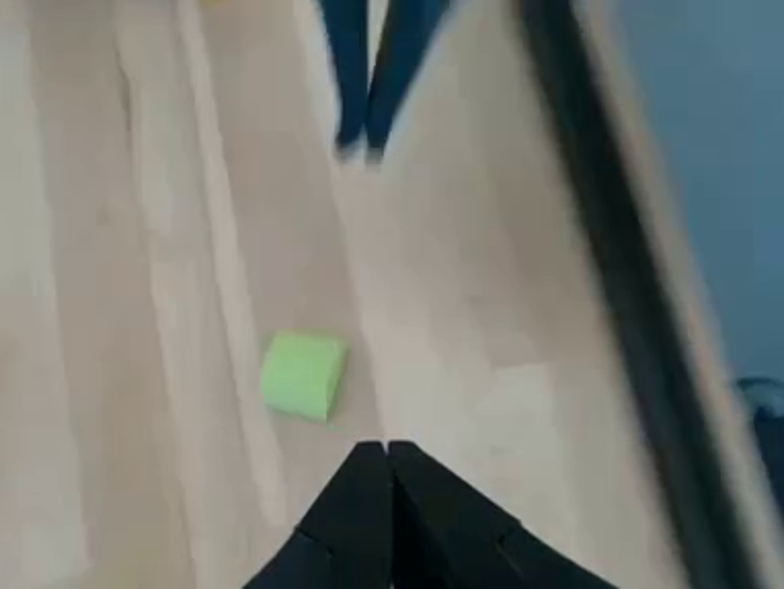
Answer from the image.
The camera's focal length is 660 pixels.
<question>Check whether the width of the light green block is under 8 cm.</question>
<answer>yes</answer>
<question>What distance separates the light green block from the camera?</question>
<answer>28.8 cm.</answer>
